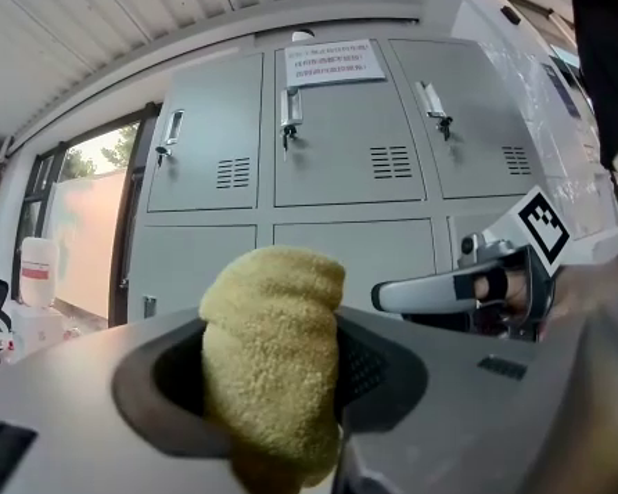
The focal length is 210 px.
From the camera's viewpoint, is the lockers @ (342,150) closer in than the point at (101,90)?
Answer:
yes
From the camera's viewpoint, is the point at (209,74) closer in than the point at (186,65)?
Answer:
yes
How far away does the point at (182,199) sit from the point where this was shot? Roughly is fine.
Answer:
36 cm
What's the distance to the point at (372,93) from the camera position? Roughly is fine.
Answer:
35 cm
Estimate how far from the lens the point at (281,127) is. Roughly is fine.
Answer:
36 cm
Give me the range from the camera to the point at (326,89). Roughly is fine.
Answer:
36 cm
